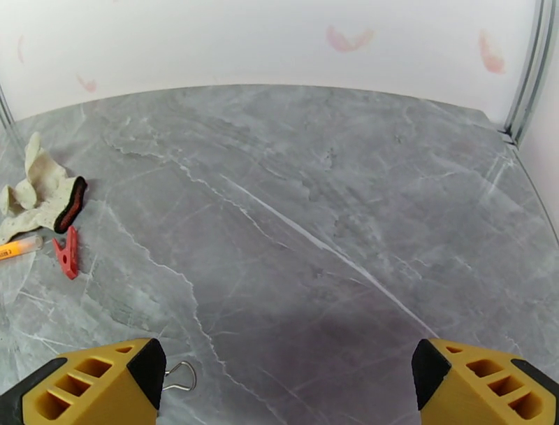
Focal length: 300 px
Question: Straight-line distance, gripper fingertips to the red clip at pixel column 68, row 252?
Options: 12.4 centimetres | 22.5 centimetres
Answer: 22.5 centimetres

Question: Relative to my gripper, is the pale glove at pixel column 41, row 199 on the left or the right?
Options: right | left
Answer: left

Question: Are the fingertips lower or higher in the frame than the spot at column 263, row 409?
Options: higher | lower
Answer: higher

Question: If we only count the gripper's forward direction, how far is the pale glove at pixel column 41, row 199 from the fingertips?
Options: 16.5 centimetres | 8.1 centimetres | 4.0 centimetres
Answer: 16.5 centimetres

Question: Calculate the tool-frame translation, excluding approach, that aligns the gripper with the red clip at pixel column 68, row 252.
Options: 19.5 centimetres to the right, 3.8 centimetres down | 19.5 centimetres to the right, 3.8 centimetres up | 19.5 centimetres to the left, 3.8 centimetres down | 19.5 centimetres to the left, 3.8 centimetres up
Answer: 19.5 centimetres to the left, 3.8 centimetres down

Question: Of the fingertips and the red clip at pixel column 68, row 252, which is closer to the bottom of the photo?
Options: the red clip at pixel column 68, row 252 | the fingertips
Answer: the fingertips

